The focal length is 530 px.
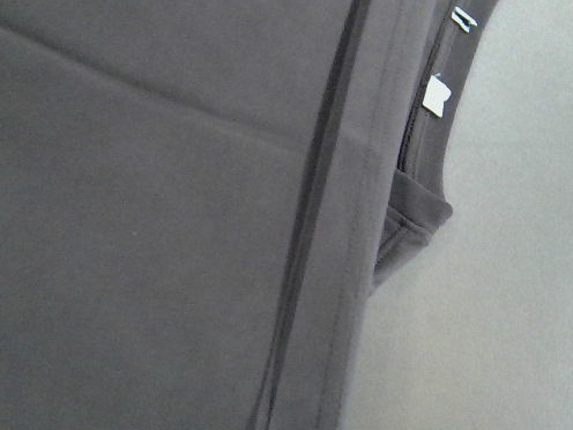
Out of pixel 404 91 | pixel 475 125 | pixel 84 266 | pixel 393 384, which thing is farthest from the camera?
pixel 475 125

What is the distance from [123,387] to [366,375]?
9.7 cm

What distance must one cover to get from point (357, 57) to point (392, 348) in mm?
130

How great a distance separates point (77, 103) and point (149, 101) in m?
0.03

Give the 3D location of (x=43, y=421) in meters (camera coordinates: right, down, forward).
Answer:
(-0.080, 0.068, 0.171)

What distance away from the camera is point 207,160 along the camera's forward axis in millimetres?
215

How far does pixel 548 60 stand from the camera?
0.31m

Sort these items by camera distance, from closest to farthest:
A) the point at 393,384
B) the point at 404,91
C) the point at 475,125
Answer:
the point at 393,384 → the point at 404,91 → the point at 475,125

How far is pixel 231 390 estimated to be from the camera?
0.19 m

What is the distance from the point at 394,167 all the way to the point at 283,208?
53mm

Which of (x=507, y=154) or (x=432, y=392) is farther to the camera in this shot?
(x=507, y=154)

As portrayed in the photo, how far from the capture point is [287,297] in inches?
8.13

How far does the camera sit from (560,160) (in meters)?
0.29

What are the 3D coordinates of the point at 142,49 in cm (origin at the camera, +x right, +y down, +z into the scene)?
(-5.9, -6.8, 21.7)

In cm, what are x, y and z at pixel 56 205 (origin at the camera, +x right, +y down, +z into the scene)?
(-8.4, -0.4, 19.0)

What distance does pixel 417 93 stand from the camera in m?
0.27

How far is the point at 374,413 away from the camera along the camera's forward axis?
0.708 ft

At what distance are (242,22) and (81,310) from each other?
14.1cm

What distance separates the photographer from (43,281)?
182 millimetres

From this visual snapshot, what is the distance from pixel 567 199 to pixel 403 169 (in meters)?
0.10

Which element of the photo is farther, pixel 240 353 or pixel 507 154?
pixel 507 154

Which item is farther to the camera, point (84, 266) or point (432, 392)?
point (432, 392)

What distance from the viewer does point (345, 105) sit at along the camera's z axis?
9.24 inches
